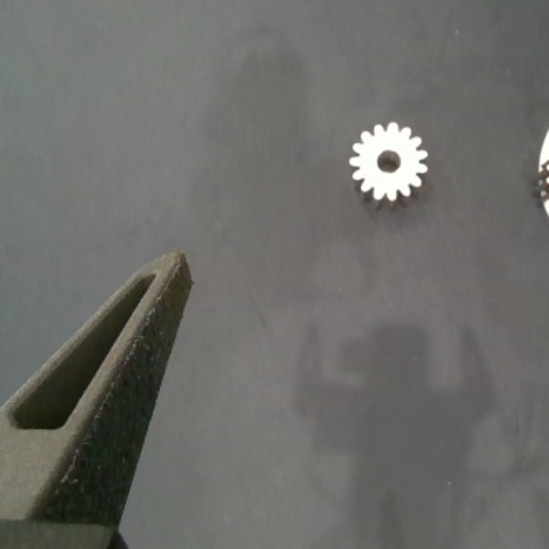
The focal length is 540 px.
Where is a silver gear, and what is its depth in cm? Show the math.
Pixel: (390, 158)
Opposite edges: (381, 127), (397, 197)
Size in pixels = sqrt((397 - 381)**2 + (197 - 127)**2) = 72 px
Real size ~ 5.0 cm
Depth = focal length * real size / size in pixels = 540 * 5.0 / 72 = 37.5 cm
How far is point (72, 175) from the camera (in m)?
0.383
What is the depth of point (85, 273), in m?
0.380
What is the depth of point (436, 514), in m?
0.374
